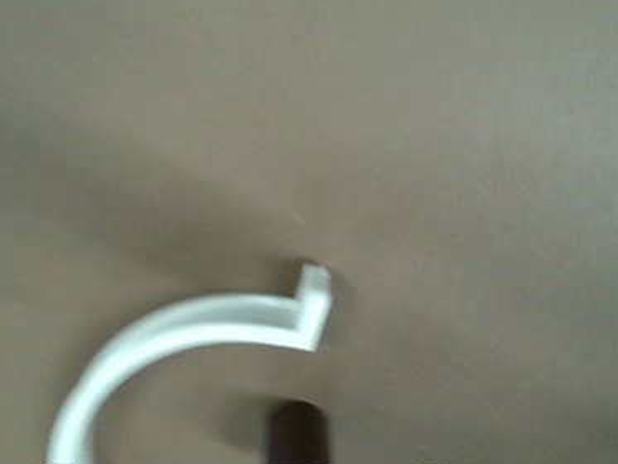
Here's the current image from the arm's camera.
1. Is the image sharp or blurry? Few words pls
Blurry, soft focus
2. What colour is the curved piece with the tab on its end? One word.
White
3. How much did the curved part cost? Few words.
Can't tell from a photo
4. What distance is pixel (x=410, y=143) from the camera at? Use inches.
9.6 inches
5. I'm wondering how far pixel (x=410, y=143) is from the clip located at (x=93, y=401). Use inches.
6.2 inches
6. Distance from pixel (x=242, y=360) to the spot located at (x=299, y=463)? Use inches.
1.9 inches
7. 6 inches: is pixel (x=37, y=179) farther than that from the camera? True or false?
true
